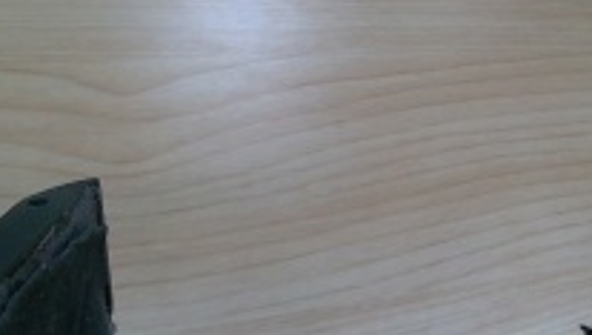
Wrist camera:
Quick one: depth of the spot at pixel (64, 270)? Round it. 3 inches
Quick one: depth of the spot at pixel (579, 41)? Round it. 9 inches
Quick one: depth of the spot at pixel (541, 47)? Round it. 9 inches
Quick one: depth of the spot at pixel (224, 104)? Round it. 7 inches
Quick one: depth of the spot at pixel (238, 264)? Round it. 6 inches
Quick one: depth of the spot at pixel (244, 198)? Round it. 6 inches
